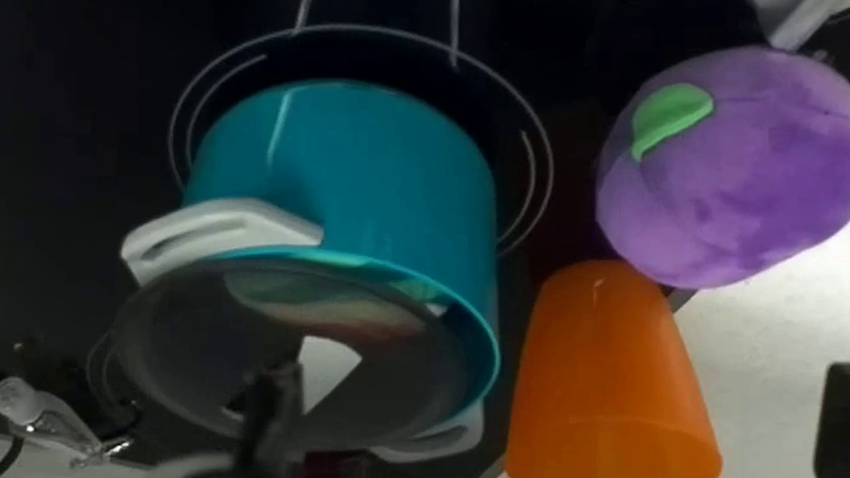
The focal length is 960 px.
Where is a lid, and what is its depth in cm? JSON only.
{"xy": [238, 314], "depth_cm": 28.1}
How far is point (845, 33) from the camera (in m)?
0.275
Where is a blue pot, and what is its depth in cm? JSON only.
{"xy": [342, 150], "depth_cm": 28.6}
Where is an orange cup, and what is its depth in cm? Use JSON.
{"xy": [603, 402], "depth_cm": 32.8}
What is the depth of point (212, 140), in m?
0.316
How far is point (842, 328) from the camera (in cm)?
41.0
